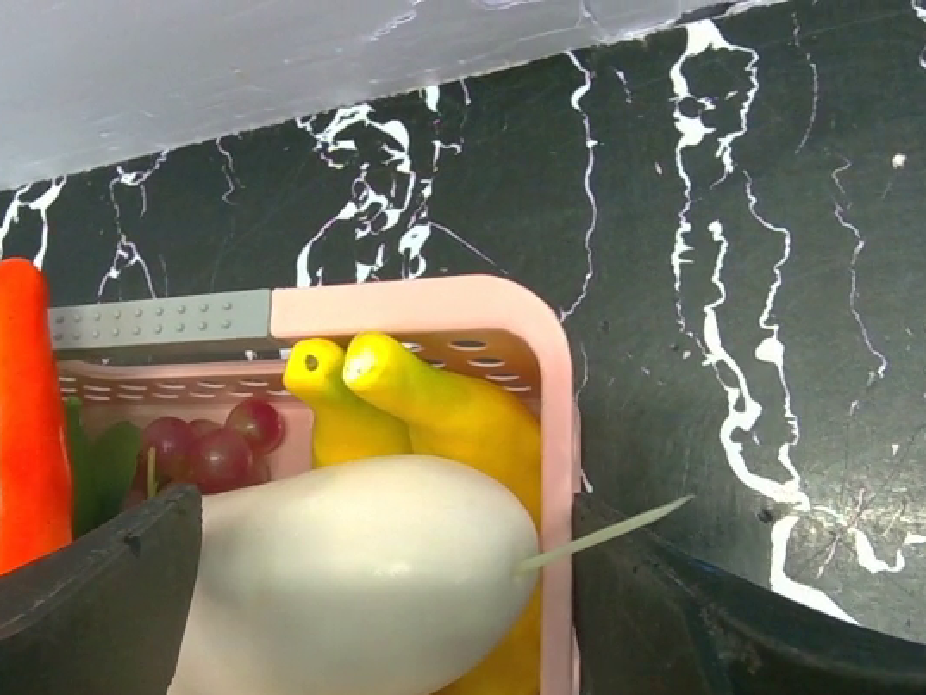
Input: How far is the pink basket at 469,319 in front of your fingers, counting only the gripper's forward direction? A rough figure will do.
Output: 1in
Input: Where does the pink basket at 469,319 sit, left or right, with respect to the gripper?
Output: right
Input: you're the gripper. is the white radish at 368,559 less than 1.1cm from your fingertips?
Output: no
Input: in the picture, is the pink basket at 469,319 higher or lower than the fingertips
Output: higher
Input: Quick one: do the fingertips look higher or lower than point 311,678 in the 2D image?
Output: higher
